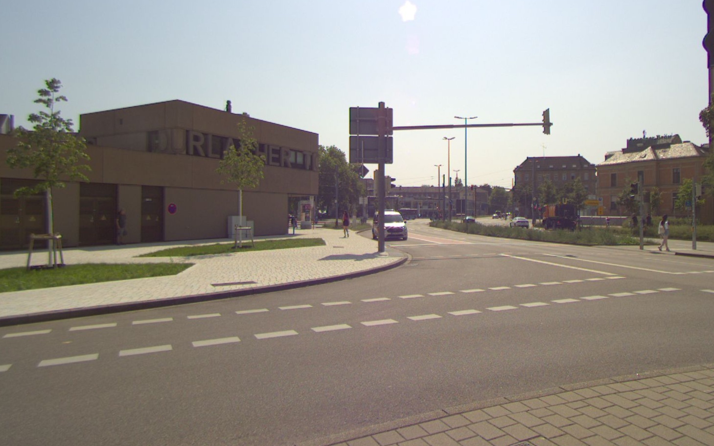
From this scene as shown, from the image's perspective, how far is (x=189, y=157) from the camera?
28306 millimetres

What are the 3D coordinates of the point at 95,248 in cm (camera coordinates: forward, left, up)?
(2091, 1063, -97)

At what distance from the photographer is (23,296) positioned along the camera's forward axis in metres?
9.11

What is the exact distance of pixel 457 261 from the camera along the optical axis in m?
14.1

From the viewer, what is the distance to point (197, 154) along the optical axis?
28.7 metres

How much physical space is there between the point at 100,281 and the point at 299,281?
14.3 ft

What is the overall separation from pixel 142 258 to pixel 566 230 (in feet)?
72.3

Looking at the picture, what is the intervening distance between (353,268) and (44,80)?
11130mm

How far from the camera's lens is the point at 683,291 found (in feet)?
26.6

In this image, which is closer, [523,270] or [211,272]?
[523,270]

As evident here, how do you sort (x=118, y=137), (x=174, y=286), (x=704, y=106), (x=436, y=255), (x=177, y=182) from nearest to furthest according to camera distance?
(x=174, y=286) → (x=436, y=255) → (x=177, y=182) → (x=118, y=137) → (x=704, y=106)

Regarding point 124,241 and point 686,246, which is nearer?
point 686,246

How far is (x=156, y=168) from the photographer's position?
26601 mm

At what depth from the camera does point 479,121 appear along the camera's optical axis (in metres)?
21.2

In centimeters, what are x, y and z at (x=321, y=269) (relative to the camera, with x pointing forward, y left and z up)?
(1238, 86, -112)

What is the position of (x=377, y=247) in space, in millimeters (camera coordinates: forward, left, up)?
(20249, -866, -979)

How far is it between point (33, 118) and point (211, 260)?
6463mm

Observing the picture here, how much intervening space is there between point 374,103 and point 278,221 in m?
16.0

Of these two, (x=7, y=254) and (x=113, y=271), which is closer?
(x=113, y=271)

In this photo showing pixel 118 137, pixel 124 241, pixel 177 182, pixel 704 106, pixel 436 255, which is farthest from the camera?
pixel 704 106

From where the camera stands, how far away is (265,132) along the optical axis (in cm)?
3342

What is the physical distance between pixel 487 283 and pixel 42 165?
13.8 meters

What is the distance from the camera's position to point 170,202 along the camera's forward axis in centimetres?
2730
